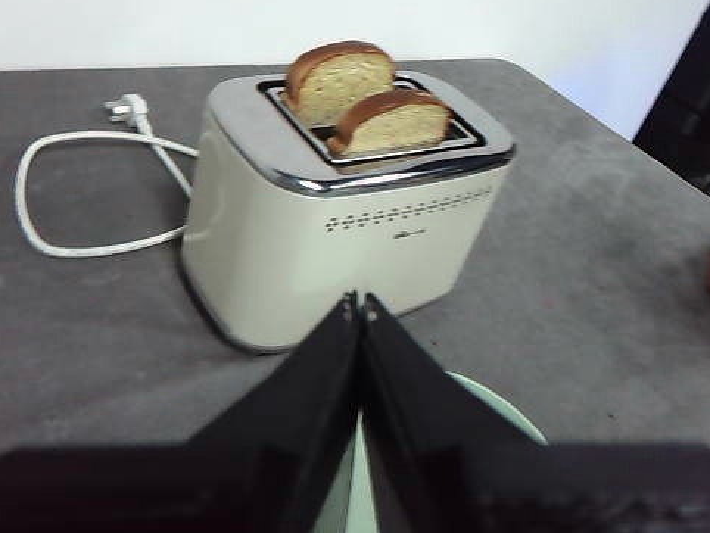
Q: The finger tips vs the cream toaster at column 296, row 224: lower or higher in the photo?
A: lower
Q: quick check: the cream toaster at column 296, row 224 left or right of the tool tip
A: left
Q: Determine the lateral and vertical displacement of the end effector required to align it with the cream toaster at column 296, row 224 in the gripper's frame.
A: left: 4.2 centimetres / down: 11.5 centimetres
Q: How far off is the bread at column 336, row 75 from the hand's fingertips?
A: about 40.8 centimetres
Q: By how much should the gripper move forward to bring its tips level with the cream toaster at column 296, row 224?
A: about 29.9 centimetres
